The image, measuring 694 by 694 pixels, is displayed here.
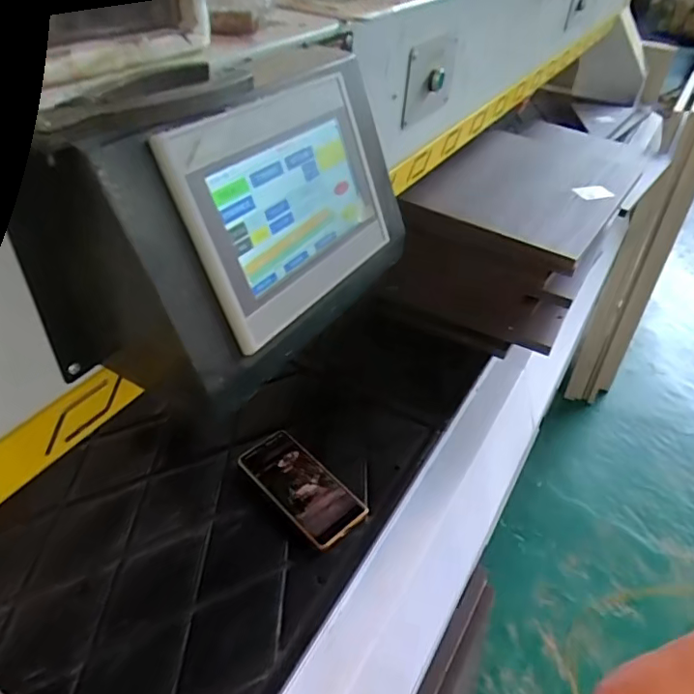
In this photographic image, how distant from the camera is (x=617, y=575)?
1512 mm

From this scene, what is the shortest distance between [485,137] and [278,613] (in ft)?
2.836

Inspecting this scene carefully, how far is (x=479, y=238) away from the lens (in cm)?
79.3

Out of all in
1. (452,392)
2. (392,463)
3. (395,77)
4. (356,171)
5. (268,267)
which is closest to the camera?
(268,267)

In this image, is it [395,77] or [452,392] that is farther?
[452,392]

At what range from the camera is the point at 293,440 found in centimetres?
71.5

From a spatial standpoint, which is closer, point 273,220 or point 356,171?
point 273,220

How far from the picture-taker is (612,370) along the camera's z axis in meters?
2.151

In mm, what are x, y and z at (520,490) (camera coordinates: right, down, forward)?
(532, 440, 1690)

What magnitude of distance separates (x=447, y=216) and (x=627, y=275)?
4.117ft

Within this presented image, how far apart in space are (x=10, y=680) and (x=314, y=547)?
30.5 centimetres

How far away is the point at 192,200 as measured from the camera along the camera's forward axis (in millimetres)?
337

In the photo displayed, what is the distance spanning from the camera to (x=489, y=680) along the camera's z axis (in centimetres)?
129.6

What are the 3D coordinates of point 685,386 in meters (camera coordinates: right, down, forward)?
(1.310, 0.151, 2.132)

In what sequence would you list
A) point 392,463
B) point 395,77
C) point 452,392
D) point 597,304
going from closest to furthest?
1. point 395,77
2. point 392,463
3. point 452,392
4. point 597,304

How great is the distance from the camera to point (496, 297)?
0.829 metres

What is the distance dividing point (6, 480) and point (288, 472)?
340 mm

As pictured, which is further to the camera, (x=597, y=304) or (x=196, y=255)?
(x=597, y=304)

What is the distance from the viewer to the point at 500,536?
1578 millimetres

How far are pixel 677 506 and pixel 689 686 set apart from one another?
1.664 meters

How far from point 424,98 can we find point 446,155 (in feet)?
0.595

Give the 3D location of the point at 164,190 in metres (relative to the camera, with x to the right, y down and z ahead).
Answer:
(-0.109, -0.093, 0.330)

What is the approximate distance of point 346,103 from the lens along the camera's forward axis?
1.486 ft
